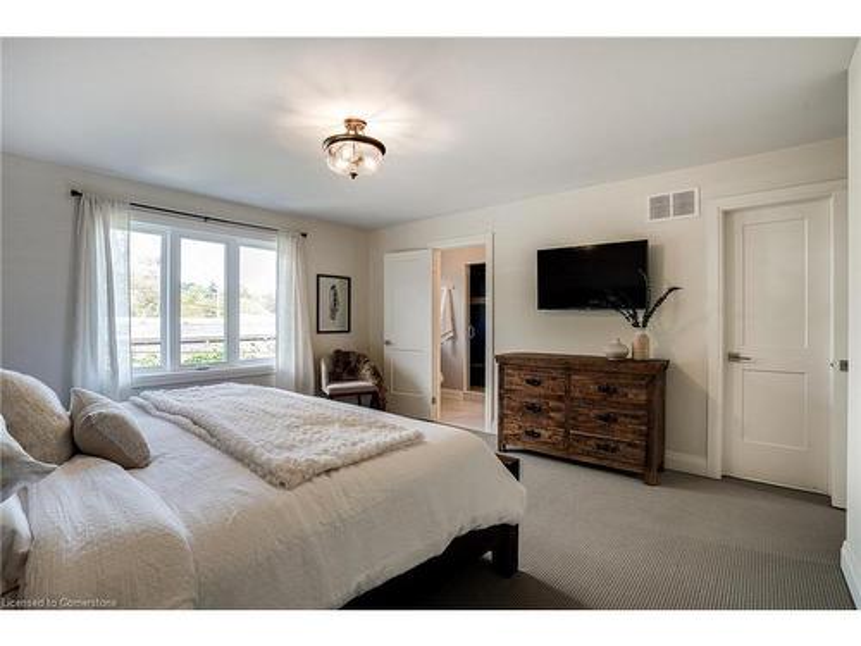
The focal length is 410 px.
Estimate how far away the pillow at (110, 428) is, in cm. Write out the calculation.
Endpoints: (71, 389), (150, 462)
Physical size ≈ 38.5 cm
Apparent size = √((150 − 71)² + (462 − 389)²) = 108 px
Distance = focal length × physical size / apparent size = 410 × 38.5 / 108 = 146.2 cm
